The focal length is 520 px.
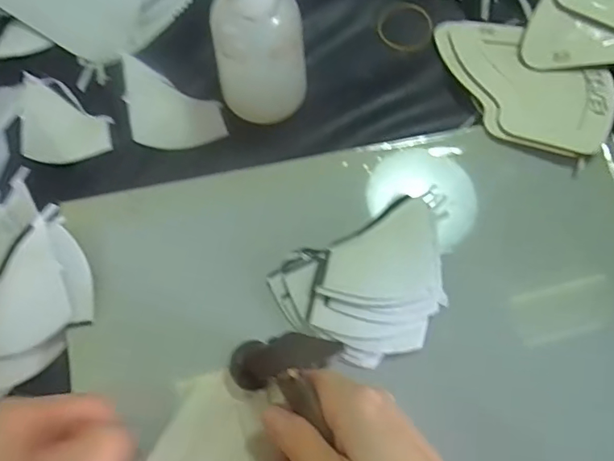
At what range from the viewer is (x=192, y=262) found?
377mm

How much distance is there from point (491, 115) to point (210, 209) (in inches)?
8.64

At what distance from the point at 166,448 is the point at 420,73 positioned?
0.330 metres

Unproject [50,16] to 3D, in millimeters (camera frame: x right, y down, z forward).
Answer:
(-204, -170, 417)

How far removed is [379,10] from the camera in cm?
43.9

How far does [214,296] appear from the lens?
1.230ft

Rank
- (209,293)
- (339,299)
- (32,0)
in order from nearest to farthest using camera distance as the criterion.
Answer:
(339,299)
(209,293)
(32,0)

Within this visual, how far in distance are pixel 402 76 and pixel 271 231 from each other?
167mm

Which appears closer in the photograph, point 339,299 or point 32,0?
point 339,299

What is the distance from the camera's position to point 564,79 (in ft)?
1.310

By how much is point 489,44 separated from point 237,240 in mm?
252

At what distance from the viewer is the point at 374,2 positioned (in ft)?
1.449

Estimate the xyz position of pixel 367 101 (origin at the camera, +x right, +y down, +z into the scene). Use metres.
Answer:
(0.048, -0.103, 0.418)

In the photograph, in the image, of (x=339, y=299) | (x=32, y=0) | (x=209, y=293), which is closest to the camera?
(x=339, y=299)

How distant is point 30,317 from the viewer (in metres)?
0.335

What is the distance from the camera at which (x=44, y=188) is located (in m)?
0.384

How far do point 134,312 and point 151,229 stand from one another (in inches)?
2.31

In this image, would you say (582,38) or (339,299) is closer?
(339,299)

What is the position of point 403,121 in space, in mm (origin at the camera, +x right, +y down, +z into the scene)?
(76, -86, 412)

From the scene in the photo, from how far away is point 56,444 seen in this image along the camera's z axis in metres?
0.243

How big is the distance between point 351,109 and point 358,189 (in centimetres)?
7.6

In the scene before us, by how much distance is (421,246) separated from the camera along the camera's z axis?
34.7cm

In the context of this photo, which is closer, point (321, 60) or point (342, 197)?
point (342, 197)
